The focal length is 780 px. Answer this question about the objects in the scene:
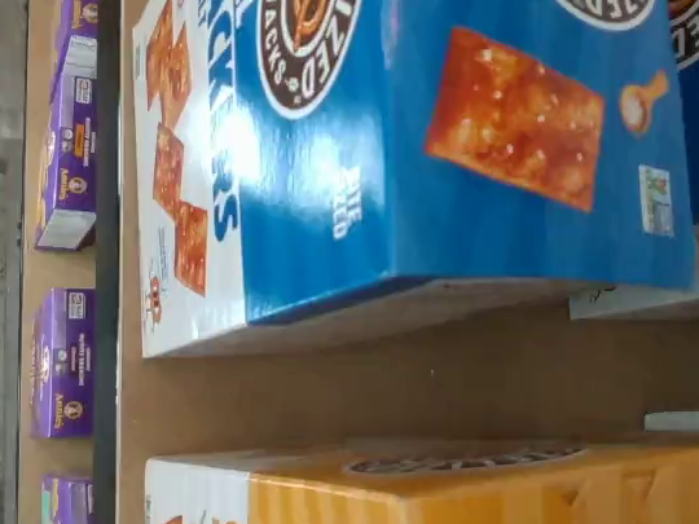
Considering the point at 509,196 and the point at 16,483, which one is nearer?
the point at 509,196

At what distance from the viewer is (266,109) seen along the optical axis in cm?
19.2

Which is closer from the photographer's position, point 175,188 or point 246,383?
point 175,188

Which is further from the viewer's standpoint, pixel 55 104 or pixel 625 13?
pixel 55 104

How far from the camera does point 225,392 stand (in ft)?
1.08

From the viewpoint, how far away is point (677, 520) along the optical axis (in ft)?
0.46

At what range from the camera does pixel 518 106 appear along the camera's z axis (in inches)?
5.55

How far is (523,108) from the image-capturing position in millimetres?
141

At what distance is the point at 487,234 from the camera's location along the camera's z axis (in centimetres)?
13.4

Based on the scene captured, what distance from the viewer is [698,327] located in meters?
0.45

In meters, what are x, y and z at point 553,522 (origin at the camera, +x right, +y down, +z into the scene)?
(0.033, 0.042, 0.127)

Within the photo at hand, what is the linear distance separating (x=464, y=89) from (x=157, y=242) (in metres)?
0.18

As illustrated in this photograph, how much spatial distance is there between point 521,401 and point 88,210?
52.1cm

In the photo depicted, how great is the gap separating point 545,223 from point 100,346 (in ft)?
0.89

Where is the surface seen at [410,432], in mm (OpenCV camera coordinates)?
(29, 80, 362)

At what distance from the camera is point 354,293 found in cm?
14.7

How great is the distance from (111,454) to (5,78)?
2.731ft

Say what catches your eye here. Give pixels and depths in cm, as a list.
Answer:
- blue box (442,126): 13.6 cm
- yellow box (442,514): 12.1 cm
